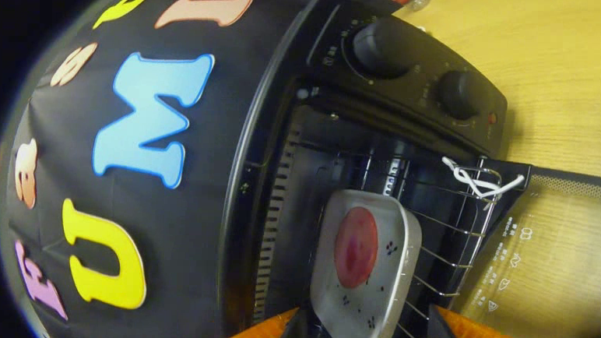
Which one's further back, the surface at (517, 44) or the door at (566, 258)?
the surface at (517, 44)

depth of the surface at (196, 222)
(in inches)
22.5in

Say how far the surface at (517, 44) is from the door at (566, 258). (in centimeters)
24.2cm

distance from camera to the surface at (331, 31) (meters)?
0.108m

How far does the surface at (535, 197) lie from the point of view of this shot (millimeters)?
123mm

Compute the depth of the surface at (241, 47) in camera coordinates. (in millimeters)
594mm

